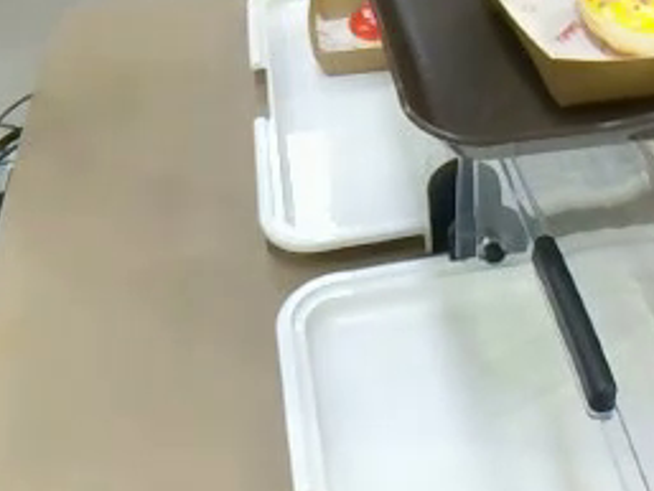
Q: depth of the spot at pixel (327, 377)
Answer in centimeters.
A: about 60.9cm
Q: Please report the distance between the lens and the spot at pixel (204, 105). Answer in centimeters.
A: about 89.4cm
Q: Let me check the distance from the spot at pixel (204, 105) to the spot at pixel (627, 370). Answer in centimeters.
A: about 49.7cm
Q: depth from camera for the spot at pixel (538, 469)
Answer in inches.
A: about 21.1in
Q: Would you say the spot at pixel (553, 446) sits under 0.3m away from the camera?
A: nope
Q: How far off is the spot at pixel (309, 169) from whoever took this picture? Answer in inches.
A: about 30.7in
